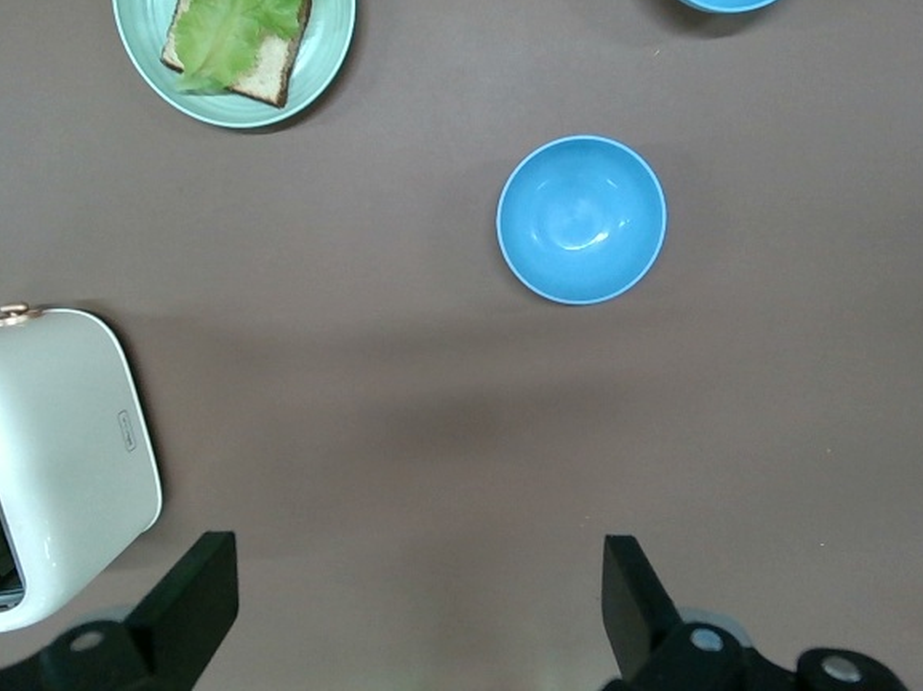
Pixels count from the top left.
### Report fingertip-to-white toaster range. [cm] Answer in a sentence.
The white toaster is located 42.0 centimetres from the end effector's fingertips.

### which direction should the robot hand go, and how much, to face the blue bowl near (583, 210) straight on
[cm] Answer in a sentence.
To center the blue bowl near (583, 210) on the tool axis, the gripper moves 11.3 centimetres to the right and 11.8 centimetres up.

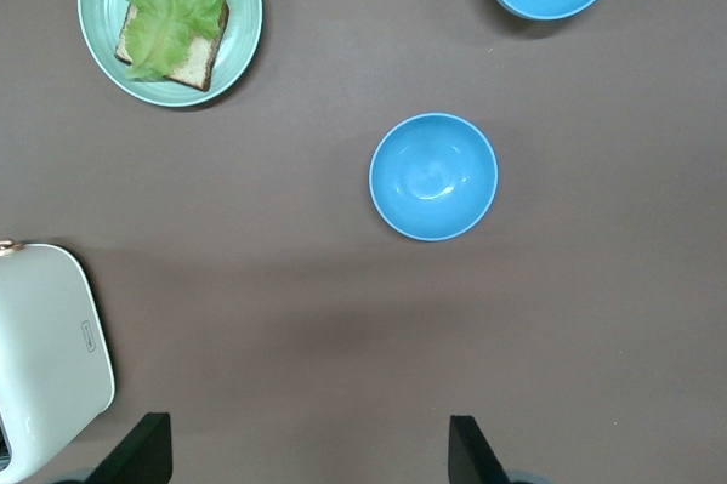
### Report fingertip-to-white toaster range. [cm] Answer in a sentence.
The white toaster is located 42.0 centimetres from the end effector's fingertips.

### which direction should the robot hand go, and how much, to face the blue bowl near (433, 166) straight on
[cm] Answer in a sentence.
To center the blue bowl near (433, 166) on the tool axis, the gripper moves 11.3 centimetres to the right and 12.1 centimetres up.

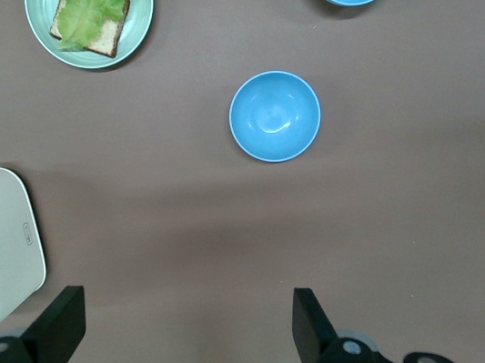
### Report fingertip-to-blue bowl near (276, 112) range. [cm] Answer in a sentence.
The blue bowl near (276, 112) is located 43.4 centimetres from the end effector's fingertips.

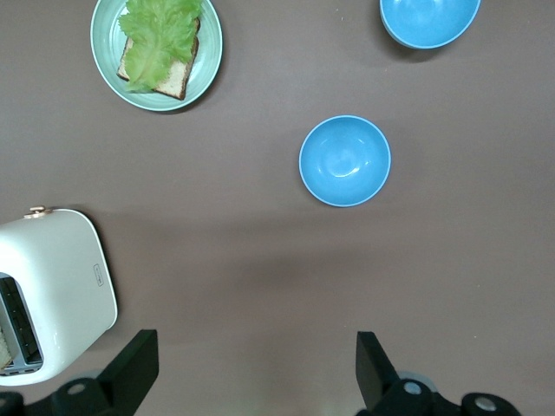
### Report fingertip-to-blue bowl near (345, 155) range. [cm] Answer in a sentence.
The blue bowl near (345, 155) is located 41.4 centimetres from the end effector's fingertips.

